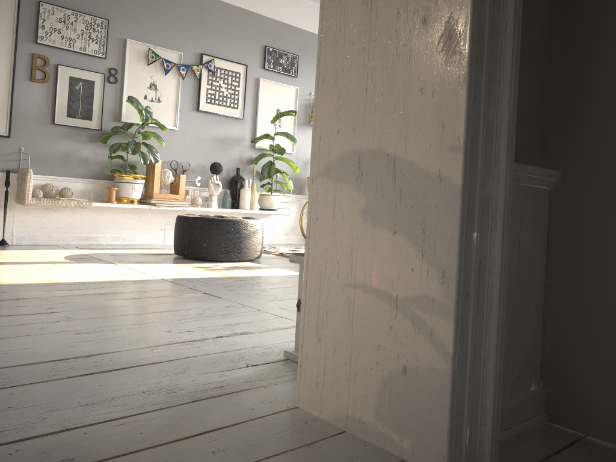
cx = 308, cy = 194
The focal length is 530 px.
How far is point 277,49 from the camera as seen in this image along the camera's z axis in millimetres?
6216

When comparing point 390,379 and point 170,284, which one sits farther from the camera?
point 170,284

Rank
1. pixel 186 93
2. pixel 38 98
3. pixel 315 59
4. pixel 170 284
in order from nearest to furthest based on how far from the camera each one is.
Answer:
pixel 170 284
pixel 38 98
pixel 186 93
pixel 315 59

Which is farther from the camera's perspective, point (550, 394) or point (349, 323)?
point (550, 394)

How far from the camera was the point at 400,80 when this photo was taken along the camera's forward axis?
1.09 metres

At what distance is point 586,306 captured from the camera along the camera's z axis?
121 centimetres

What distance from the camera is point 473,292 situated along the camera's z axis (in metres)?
0.99

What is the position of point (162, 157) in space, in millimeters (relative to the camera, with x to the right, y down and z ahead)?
(-1456, -368, 5336)

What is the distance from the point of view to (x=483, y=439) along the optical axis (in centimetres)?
101

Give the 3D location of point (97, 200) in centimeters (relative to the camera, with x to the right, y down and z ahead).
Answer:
(-189, 5, 477)

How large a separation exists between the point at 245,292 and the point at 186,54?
344 cm

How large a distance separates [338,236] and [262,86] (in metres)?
5.12

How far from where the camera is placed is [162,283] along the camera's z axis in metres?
2.93

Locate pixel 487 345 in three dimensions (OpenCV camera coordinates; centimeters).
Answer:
(34, 29, 101)

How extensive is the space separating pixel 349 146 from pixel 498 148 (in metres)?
0.32

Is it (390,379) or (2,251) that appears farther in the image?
(2,251)

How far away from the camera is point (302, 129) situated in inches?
257

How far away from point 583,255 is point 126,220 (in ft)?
14.9

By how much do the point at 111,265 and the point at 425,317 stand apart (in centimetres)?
295

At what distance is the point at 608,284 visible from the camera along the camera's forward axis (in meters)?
1.18

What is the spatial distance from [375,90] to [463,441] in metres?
0.71

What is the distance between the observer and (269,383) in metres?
1.41

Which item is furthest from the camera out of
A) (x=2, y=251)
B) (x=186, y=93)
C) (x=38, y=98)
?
(x=186, y=93)
